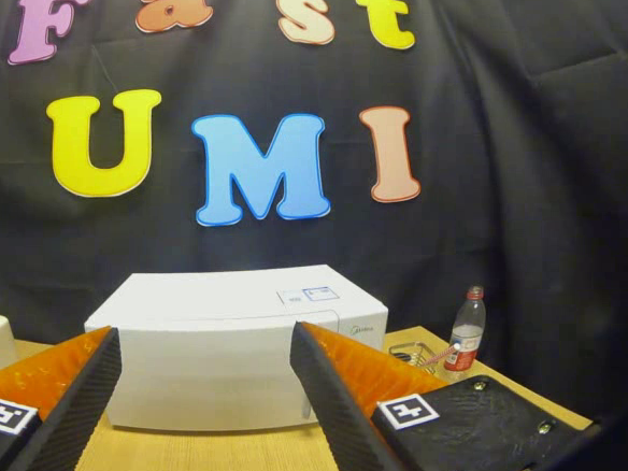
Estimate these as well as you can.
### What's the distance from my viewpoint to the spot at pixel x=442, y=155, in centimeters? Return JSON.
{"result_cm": 96.9}

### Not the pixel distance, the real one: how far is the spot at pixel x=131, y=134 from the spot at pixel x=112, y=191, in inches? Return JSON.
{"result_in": 6.9}

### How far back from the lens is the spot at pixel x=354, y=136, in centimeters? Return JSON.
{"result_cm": 91.0}

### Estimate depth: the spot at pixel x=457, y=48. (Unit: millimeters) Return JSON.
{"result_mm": 947}

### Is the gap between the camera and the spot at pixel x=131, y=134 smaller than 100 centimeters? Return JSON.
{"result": true}

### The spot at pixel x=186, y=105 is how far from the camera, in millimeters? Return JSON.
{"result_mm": 785}

